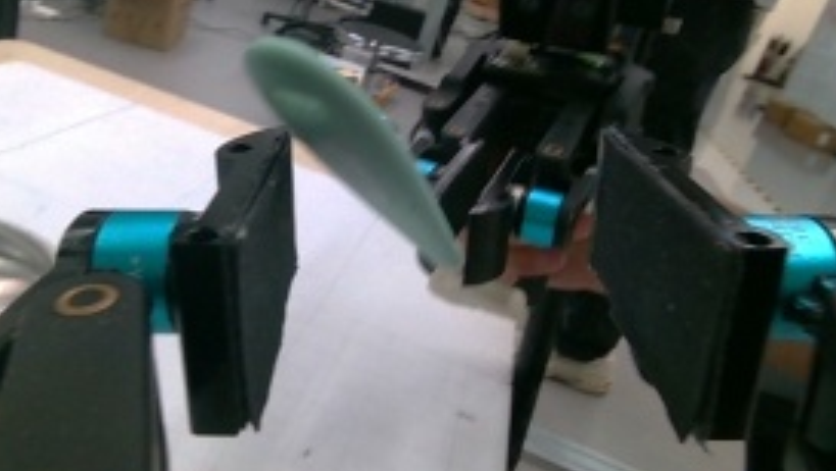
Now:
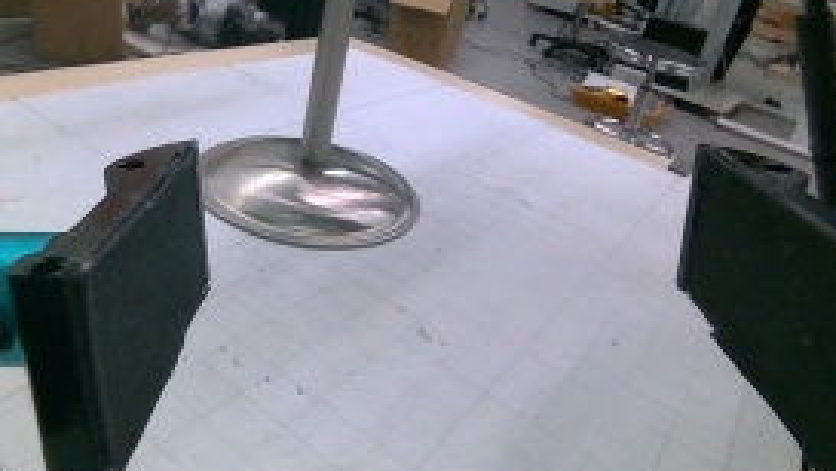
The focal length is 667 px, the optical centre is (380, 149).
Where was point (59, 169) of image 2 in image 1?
out of view
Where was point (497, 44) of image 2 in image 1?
[228, 24]
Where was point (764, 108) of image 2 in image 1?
hidden
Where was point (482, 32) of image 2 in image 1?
[212, 11]
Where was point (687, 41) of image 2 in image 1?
[407, 25]
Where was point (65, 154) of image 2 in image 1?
out of view
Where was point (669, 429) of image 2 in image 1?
out of view
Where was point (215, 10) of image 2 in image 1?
out of view
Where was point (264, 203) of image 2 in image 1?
out of view
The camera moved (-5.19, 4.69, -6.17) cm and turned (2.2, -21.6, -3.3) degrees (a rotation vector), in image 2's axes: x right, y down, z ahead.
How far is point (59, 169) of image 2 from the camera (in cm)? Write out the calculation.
Same point in image 1: out of view, so can't triangulate
Depth: about 39.4 cm
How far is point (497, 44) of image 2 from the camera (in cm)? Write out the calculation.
Same point in image 1: (228, 24)
Lens distortion: small
Corrected for the turn = (228, 24) rotated by (-2.2, 21.6, 3.3) degrees = (489, 51)
Shift in x = 489 - 497 = -8 px, too small to triangulate
Depth: about 367.3 cm
